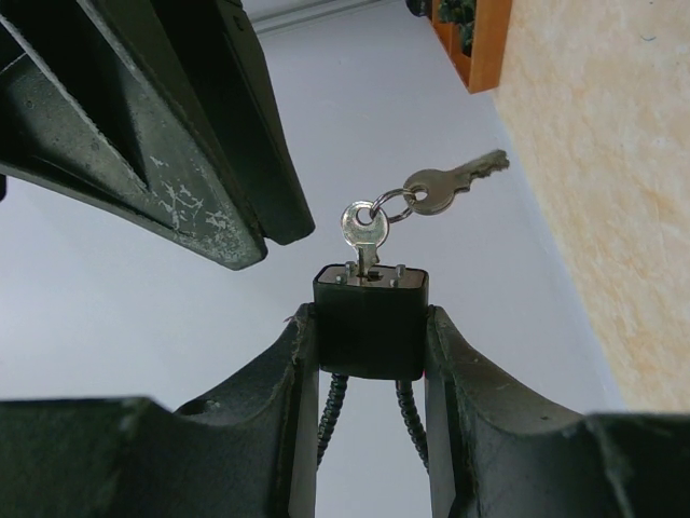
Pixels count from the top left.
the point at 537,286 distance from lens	0.701 metres
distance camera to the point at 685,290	0.425 metres
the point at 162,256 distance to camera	0.776 metres
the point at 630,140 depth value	0.442 metres
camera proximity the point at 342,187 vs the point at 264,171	the point at 264,171
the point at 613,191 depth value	0.493 metres
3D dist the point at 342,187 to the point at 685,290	0.504 metres
